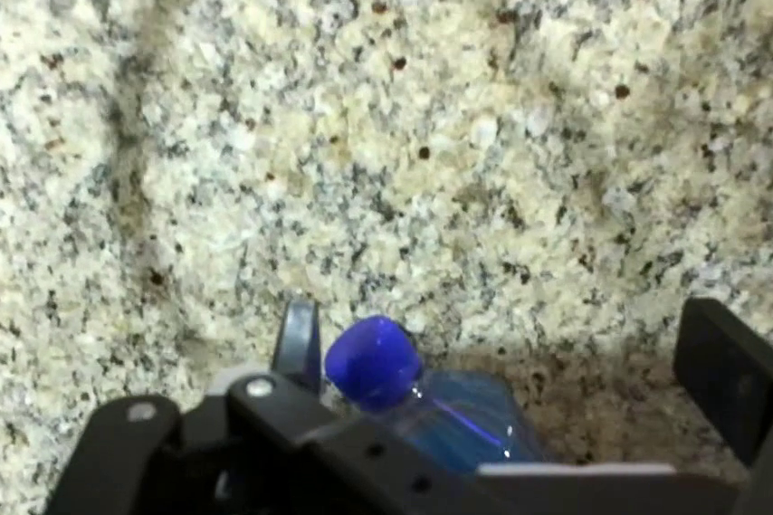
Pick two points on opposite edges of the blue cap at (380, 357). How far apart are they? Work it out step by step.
Physical size ≈ 3.1 cm
Edges: (343, 395), (406, 332)
Size in the image = sqrt((406 - 343)^2 + (395 - 332)^2) = 89 px
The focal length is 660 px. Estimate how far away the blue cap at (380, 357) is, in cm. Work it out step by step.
Distance = focal length * physical size / size in the image = 660 * 3.1 / 89 = 23.0 cm
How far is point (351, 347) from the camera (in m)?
0.233
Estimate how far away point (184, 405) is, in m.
0.278
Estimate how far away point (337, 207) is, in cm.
25.3
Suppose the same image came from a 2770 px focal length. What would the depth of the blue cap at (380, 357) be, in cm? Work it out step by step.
Distance = focal length * physical size / size in the image = 2770 * 3.1 / 89 = 96.5 cm
